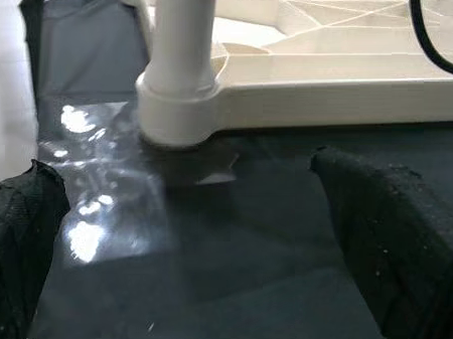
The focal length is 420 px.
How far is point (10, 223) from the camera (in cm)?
7.3
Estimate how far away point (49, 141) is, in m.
0.269
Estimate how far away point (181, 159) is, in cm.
25.8
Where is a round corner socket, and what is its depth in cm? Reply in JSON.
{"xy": [171, 123], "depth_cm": 26.2}
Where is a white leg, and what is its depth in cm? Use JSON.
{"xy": [178, 88], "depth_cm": 25.3}
